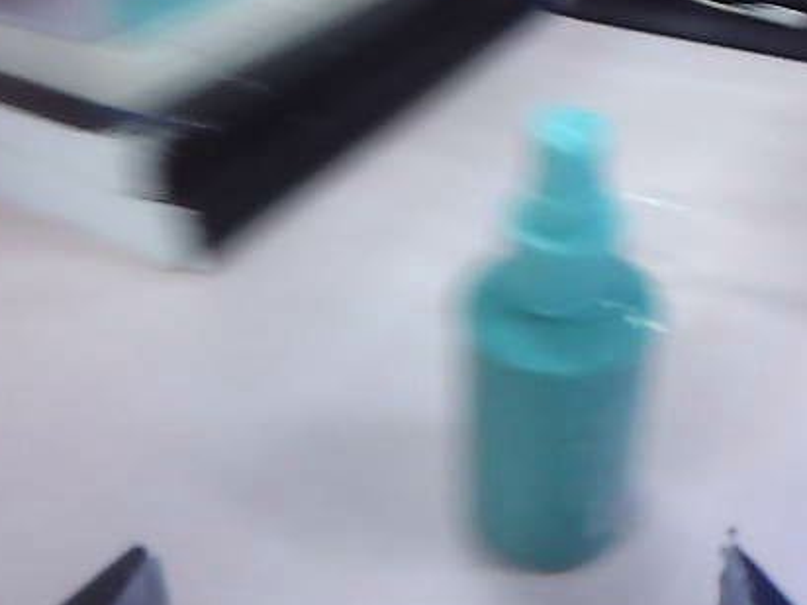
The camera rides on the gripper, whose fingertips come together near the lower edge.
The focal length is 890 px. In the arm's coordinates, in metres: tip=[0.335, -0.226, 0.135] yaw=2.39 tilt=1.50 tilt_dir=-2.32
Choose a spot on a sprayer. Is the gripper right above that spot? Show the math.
Sprayer: at (557, 374)
Where the gripper would land: below the picture
Offset right in the picture: about 0.015 m
Offset up in the picture: about 0.074 m
Picture right, in the arm's axes = (cos(yaw), sin(yaw)) = (cos(2.39), sin(2.39)) = (-0.731, 0.683)
Picture up, in the arm's axes = (-sin(yaw), cos(yaw)) = (-0.683, -0.731)
Move = offset right * picture right + offset up * picture up = 0.015 * (-0.731, 0.683) + 0.074 * (-0.683, -0.731) = (-0.062, -0.044) m
Target = tip + move = (0.335, -0.226) + (-0.062, -0.044) = (0.273, -0.270) m
Distance to move = sqrt((-0.062)^2 + (-0.044)^2) = 0.076 m
Lined up (within 0.02 m)? 0.076 >= 0.02, so no
